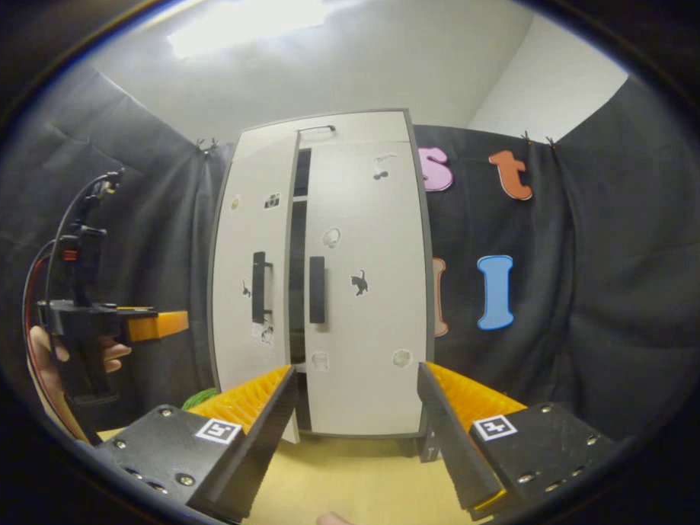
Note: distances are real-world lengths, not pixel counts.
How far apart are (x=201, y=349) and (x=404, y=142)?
105.3cm

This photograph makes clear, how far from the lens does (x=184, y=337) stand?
0.735m

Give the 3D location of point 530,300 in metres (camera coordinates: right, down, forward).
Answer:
(0.747, 0.175, 0.801)

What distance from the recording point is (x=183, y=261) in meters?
0.767

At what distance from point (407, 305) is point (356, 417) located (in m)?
0.329

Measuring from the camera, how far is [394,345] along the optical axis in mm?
484

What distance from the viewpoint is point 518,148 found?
892 mm

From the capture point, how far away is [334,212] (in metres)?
0.558

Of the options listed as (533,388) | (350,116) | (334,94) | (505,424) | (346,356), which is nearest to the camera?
(505,424)

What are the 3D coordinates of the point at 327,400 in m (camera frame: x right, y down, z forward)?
(-0.056, 0.365, 0.486)

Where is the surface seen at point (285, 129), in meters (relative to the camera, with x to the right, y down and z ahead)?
(-0.202, -0.468, 0.634)

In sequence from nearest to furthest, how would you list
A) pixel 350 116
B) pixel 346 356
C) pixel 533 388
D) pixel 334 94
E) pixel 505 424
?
1. pixel 505 424
2. pixel 346 356
3. pixel 350 116
4. pixel 533 388
5. pixel 334 94

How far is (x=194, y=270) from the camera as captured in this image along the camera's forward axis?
0.774m

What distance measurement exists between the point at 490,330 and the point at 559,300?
393 mm

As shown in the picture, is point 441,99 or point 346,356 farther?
point 441,99

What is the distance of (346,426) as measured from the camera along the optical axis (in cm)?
46.4

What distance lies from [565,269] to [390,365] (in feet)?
3.162

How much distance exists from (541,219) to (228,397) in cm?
121.3

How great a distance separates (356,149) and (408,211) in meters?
0.244

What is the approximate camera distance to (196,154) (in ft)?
2.953

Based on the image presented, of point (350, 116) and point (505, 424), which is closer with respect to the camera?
point (505, 424)

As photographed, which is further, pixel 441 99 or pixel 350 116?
pixel 441 99

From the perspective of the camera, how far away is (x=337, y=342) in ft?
1.661
